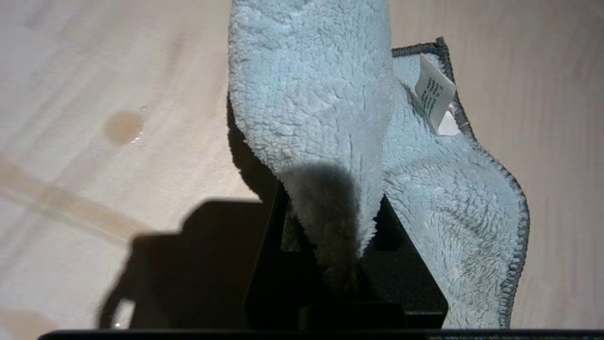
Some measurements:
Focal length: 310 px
1. What distance separates the brown drop from the camera?
Options: 123 mm | 73 mm | 44 mm | 207 mm
123 mm
2. gripper aperture needed for the brown drop, in millimetres?
15 mm
